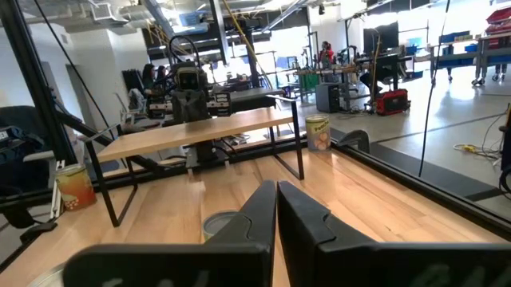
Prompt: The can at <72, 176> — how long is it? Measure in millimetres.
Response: 105

